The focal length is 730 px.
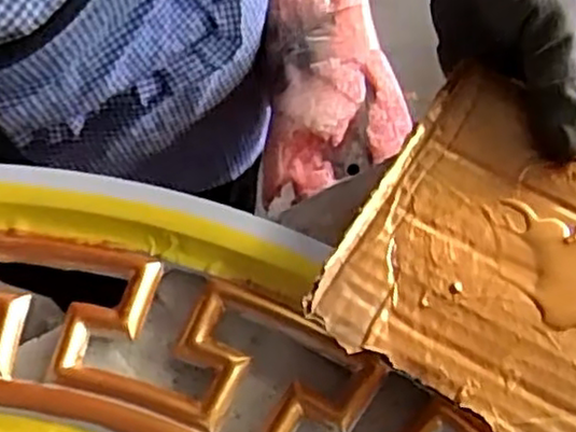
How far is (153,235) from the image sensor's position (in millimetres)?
356

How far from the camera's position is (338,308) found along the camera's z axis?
0.993 ft

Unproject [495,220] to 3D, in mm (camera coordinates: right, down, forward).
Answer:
(92, 2, 315)

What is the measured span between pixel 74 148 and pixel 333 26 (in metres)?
0.20

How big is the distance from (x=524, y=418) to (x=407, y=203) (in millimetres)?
106

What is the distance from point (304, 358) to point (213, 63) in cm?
23.8

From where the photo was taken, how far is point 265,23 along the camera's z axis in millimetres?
552

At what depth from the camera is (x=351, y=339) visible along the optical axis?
0.30 metres

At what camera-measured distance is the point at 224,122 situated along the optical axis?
59.1 cm

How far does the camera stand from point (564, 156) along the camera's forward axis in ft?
1.03

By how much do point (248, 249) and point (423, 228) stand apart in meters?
0.08

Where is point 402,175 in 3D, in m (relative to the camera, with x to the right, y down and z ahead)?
(0.052, -0.018, 0.329)

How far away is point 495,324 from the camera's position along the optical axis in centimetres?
29.4

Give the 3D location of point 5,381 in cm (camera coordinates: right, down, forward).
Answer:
(-12.4, 7.5, 33.4)

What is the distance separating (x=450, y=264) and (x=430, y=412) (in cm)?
6.7

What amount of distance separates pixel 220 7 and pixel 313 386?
0.26 meters

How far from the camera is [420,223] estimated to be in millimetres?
318

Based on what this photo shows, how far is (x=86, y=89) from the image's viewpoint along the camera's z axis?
0.45 meters
